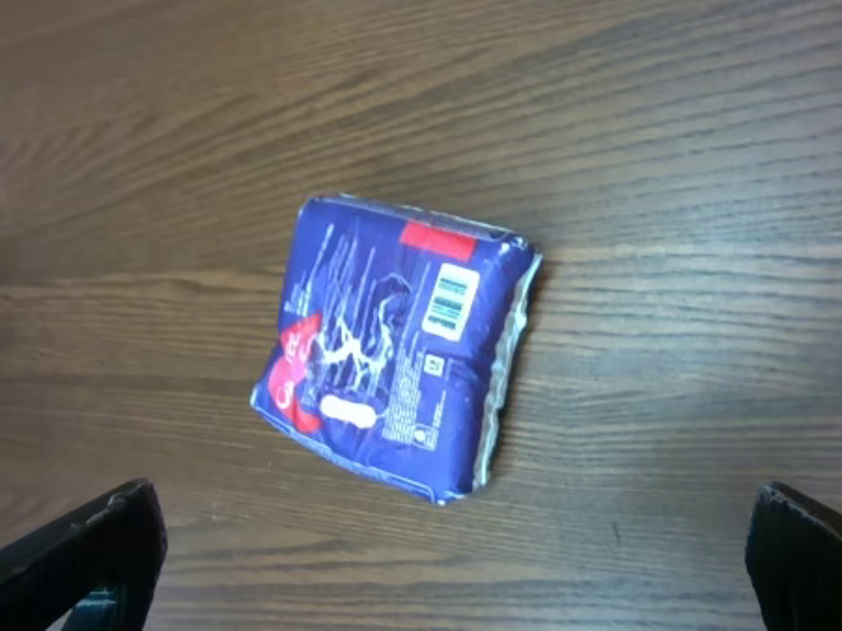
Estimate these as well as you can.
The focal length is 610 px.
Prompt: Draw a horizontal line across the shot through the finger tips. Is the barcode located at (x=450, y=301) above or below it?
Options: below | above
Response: above

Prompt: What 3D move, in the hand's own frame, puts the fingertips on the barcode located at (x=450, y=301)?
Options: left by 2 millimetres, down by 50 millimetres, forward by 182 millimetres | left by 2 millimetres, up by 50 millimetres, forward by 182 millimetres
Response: left by 2 millimetres, down by 50 millimetres, forward by 182 millimetres

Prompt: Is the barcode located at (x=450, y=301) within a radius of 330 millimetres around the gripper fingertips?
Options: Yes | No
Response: Yes

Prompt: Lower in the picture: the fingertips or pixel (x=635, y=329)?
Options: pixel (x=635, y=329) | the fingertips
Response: the fingertips

